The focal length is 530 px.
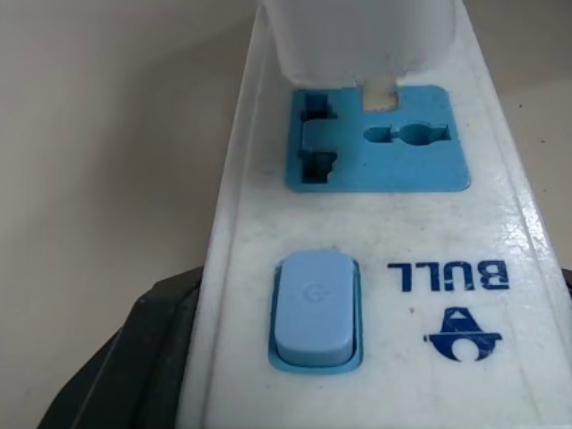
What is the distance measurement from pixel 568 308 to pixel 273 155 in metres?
0.057

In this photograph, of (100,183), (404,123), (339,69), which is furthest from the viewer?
(100,183)

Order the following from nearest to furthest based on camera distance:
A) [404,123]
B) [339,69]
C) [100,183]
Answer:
[339,69]
[404,123]
[100,183]

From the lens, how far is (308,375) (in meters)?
0.069

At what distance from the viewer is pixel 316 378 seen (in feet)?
0.226

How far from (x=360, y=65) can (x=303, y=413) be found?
44 mm

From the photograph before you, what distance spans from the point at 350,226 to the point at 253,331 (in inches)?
0.97

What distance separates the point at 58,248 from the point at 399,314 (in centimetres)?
8.3

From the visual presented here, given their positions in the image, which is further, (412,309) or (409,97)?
(409,97)

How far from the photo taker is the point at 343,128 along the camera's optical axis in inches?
4.10

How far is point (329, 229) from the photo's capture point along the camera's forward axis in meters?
0.087

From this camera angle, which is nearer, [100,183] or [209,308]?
[209,308]

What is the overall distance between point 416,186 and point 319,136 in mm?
22

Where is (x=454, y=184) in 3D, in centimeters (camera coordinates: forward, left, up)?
(9.2, -3.0, 0.5)

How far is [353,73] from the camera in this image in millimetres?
66

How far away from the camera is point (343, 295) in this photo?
75 millimetres

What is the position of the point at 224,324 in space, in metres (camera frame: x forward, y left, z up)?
(0.075, 0.009, -0.016)

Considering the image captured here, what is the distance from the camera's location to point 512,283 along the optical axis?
3.03 inches

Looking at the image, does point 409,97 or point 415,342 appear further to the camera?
point 409,97

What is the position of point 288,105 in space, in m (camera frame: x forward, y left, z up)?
(0.113, -0.001, 0.023)

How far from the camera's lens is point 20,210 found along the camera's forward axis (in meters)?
0.132

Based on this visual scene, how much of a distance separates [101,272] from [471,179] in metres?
0.079

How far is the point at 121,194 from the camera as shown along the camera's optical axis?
13.4 cm
